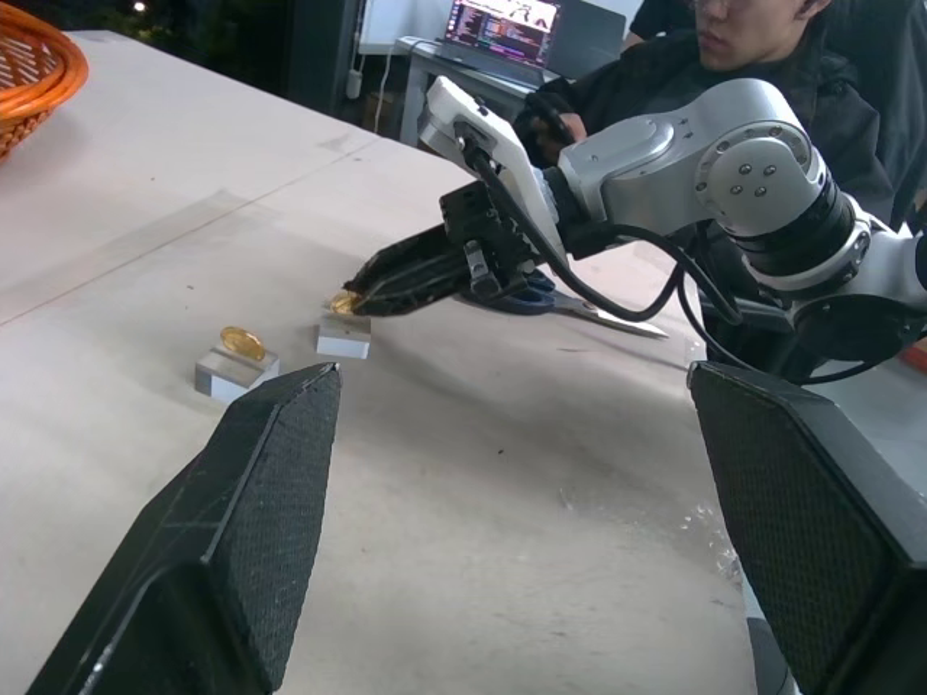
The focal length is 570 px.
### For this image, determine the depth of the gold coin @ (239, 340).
The depth is 28.0 cm.

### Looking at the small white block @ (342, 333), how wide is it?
2.8 cm

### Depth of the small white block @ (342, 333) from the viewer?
I'd say 32.6 cm.

